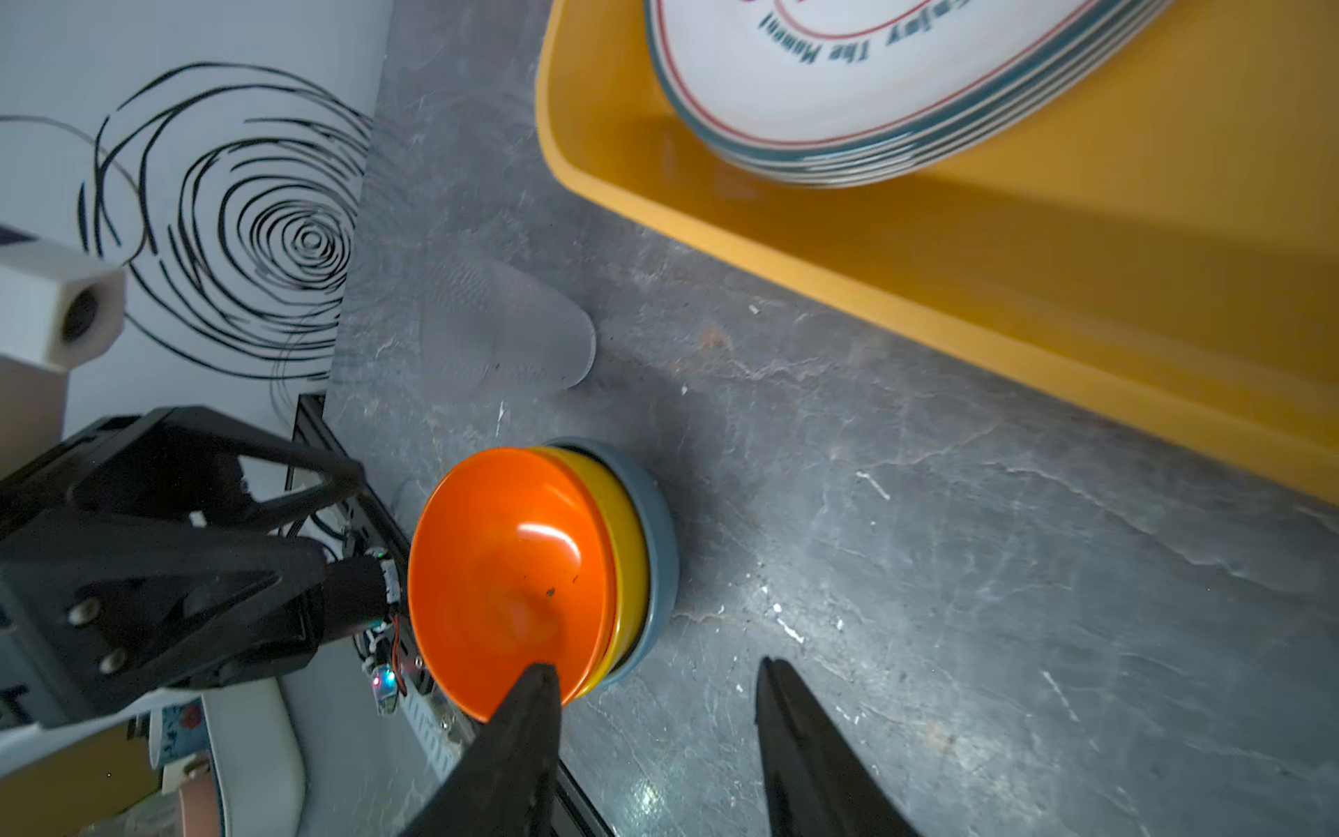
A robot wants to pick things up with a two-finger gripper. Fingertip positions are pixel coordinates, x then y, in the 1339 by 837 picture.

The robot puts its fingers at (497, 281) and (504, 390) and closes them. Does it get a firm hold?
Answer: No

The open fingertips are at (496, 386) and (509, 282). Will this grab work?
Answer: No

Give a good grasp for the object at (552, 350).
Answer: [[492, 418], [513, 248]]

